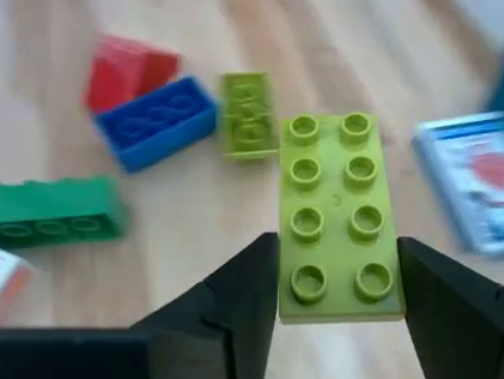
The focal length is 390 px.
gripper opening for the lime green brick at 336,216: 32 mm
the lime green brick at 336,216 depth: 111 mm
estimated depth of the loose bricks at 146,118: 230 mm
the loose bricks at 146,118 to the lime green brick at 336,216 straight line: 164 mm
